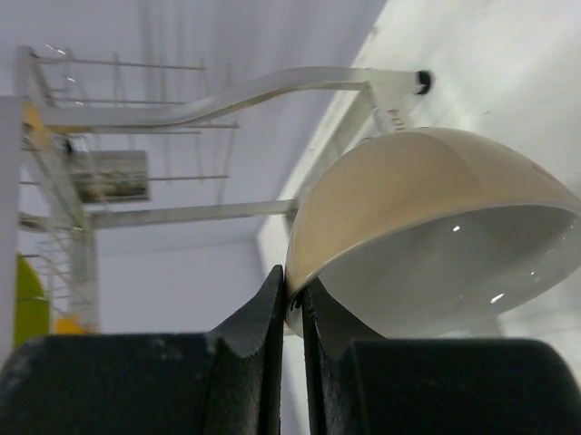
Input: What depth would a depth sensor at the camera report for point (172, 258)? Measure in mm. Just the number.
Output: 942
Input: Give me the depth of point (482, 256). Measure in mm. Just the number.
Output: 168
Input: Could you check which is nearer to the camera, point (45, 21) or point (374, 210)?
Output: point (374, 210)
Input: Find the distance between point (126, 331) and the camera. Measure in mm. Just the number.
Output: 836
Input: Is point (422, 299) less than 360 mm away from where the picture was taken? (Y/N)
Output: Y.
